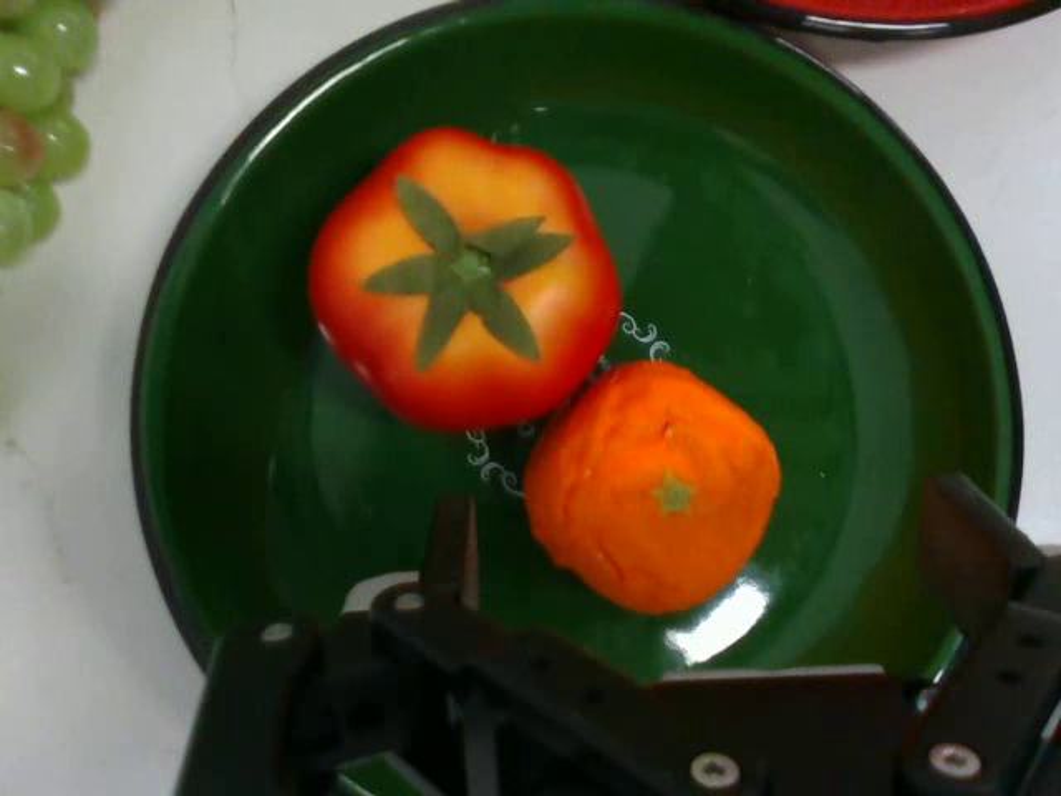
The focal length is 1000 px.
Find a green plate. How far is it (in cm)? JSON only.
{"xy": [801, 264], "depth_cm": 28.3}
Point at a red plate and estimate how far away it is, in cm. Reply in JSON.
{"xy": [864, 25], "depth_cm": 26.9}
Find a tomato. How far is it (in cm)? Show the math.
Position in the image: (466, 294)
Endpoints: (368, 176), (573, 390)
Size in the image = √((573 - 368)² + (390 - 176)²) = 296 px
Actual size ≈ 7.1 cm
Distance = focal length × actual size / size in the image = 1000 × 7.1 / 296 = 24.0 cm
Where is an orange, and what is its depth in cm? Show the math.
Position in the image: (654, 481)
Endpoints: (553, 421), (752, 554)
Size in the image = √((752 - 553)² + (554 - 421)²) = 239 px
Actual size ≈ 5.6 cm
Distance = focal length × actual size / size in the image = 1000 × 5.6 / 239 = 23.4 cm
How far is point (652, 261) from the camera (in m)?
0.28
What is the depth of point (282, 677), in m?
0.12
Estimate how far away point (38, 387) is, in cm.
26.5
